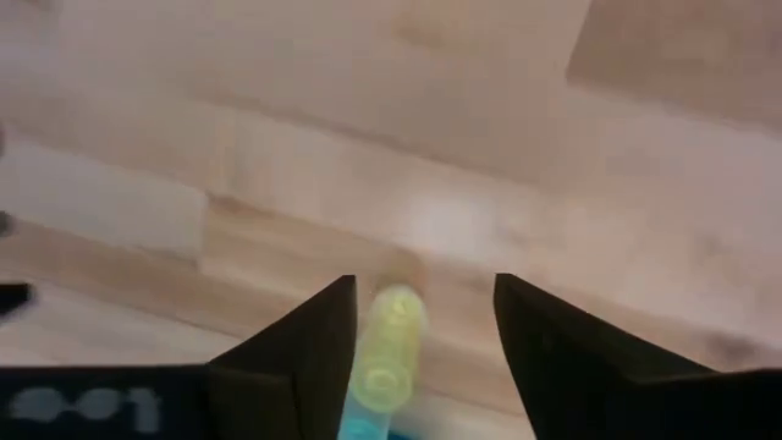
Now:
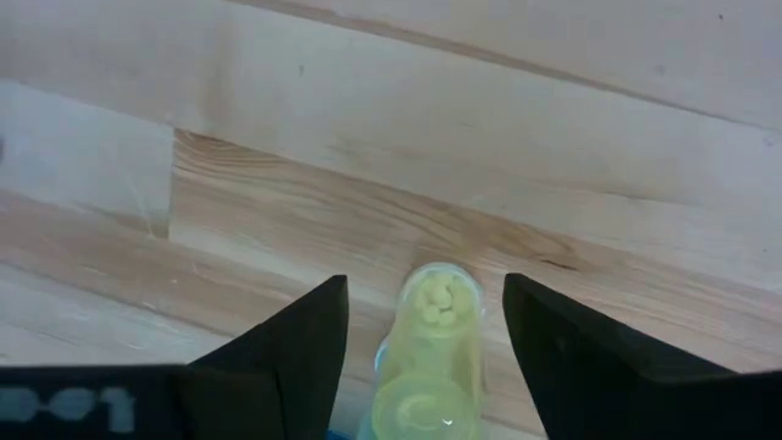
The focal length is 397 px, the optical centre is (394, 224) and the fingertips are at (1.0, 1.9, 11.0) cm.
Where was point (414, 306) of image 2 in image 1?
[379, 316]
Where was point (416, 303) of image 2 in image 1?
[380, 314]
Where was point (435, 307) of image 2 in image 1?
[394, 314]
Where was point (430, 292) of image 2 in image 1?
[390, 305]
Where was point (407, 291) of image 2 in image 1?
[375, 304]
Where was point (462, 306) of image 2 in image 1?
[412, 314]
